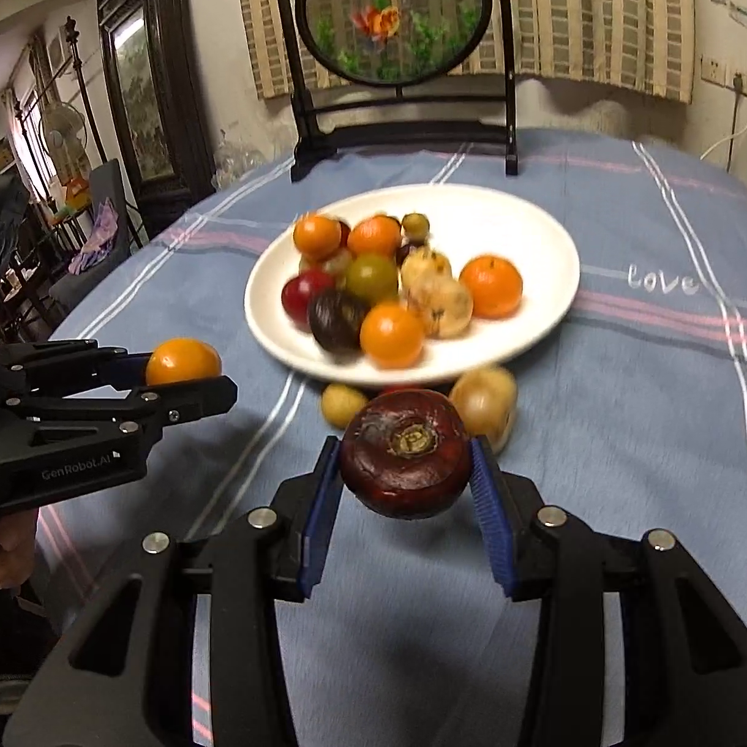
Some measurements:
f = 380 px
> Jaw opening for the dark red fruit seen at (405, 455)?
About 3.9 centimetres, judging by the image.
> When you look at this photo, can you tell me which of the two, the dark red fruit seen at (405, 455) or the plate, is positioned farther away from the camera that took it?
That's the plate.
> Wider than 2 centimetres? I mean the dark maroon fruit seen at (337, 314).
Yes.
